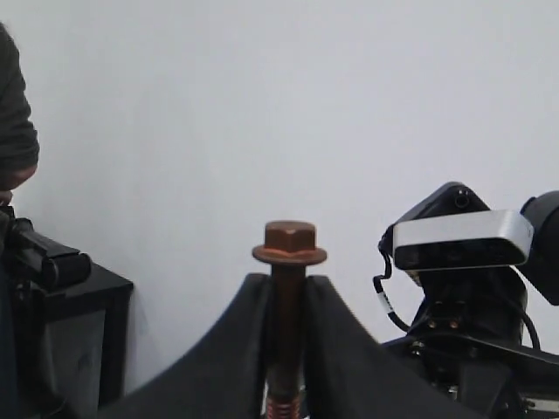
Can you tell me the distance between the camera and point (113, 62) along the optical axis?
138.7 cm

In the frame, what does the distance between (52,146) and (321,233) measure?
129.3 cm

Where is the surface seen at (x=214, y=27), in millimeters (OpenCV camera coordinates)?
(-164, -408, 1082)

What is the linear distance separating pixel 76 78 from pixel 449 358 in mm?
1632

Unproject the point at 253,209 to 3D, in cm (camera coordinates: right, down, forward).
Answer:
(-6.4, 4.7, 104.1)

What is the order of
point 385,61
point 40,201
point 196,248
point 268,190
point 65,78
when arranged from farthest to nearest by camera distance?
point 40,201, point 65,78, point 196,248, point 268,190, point 385,61

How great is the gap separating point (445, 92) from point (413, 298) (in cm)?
37.7

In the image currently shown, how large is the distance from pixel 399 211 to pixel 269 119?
366mm

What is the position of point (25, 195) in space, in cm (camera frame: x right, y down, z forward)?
(-112.9, 2.0, 193.3)

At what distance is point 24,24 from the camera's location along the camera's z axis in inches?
71.21

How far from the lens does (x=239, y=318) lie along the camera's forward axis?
0.295 feet

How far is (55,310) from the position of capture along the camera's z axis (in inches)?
48.57

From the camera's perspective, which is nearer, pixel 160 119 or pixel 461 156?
pixel 461 156

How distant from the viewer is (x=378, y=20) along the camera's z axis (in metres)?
0.81

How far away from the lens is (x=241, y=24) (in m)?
1.02

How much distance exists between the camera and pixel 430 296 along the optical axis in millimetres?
276

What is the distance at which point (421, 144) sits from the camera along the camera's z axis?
2.542 feet

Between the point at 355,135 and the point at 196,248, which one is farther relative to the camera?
the point at 196,248

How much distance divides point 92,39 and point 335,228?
1108 mm

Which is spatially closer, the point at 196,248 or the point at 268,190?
the point at 268,190

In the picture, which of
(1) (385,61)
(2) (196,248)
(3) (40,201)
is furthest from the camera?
(3) (40,201)

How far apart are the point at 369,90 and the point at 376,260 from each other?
0.33 m

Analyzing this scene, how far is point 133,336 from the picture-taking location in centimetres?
143.2
